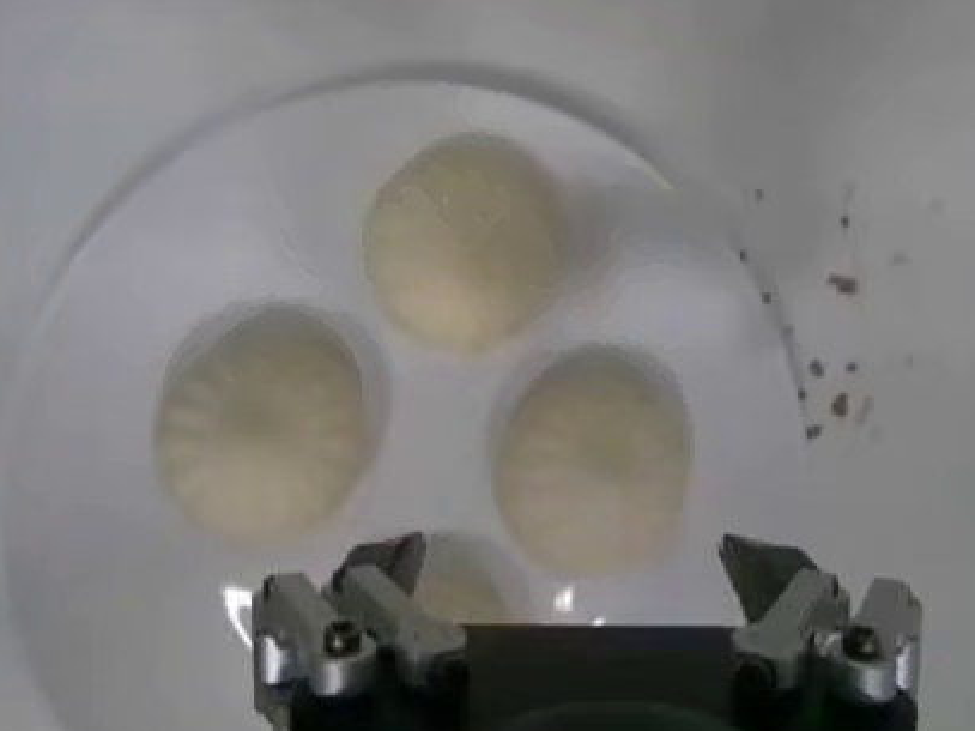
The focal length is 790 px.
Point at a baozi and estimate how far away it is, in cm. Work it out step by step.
Position in the image: (592, 454)
Opposite edges: (591, 348), (591, 576)
Apparent size = 576 - 348 = 228 px
Physical size ≈ 9.5 cm
Depth = focal length × physical size / apparent size = 790 × 9.5 / 228 = 32.9 cm
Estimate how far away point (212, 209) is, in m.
0.302
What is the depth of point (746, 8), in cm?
34.8
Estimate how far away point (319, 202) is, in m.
0.312
